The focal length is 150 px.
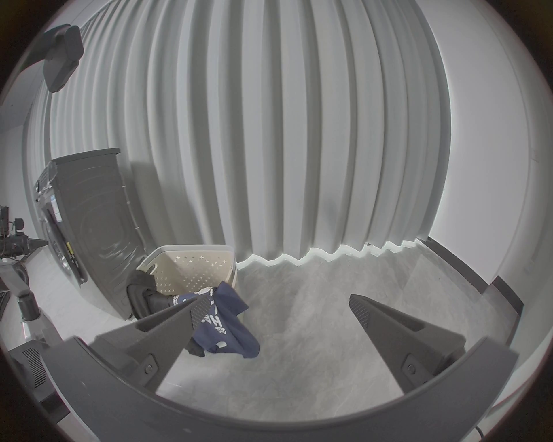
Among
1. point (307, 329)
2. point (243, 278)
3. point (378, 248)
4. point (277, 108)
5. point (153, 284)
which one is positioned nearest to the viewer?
point (153, 284)

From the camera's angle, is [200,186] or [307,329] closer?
[307,329]

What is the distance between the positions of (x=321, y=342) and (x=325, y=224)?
0.664 meters

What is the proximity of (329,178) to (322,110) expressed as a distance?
386 millimetres

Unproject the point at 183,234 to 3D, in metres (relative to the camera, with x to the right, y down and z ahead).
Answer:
(-0.618, 0.094, 0.894)

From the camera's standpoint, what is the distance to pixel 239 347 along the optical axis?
1.195ft

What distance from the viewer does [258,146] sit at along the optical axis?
0.708 metres

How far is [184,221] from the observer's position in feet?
2.896

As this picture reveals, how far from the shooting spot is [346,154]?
726mm

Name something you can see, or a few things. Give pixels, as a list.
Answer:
- dark skirting (461, 264)

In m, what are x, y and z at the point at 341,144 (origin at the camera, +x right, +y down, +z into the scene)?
(0.348, -0.408, 0.715)

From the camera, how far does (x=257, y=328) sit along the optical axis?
0.570 m

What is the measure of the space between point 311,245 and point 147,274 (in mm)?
951

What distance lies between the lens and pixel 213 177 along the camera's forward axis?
801mm

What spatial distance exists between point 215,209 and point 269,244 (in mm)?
393

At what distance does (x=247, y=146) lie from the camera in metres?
0.740

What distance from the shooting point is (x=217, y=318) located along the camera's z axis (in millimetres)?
331

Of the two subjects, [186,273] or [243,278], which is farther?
[243,278]
